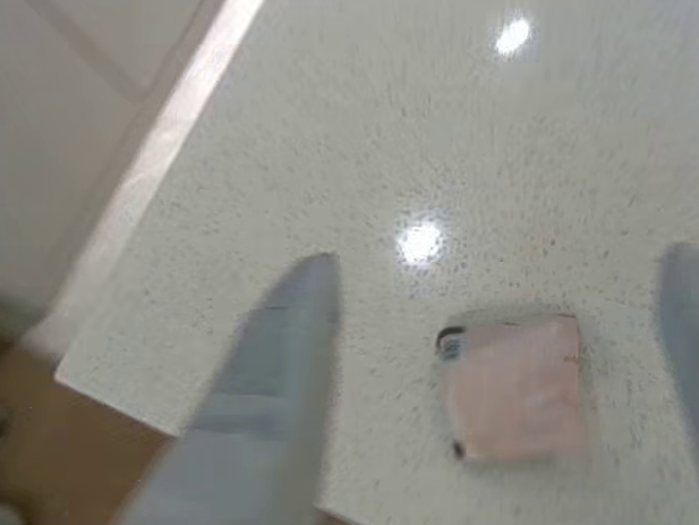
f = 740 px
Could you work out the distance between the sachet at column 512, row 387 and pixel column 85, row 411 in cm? They're about 138.2 centimetres apart.
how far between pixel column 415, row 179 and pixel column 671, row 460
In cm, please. Somewhere around 23.6 centimetres.
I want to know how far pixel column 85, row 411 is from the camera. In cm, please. It's about 159.9 centimetres away.
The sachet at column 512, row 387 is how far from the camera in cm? Its depth is about 40.3 centimetres.
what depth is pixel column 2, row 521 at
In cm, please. Around 155.7 centimetres.
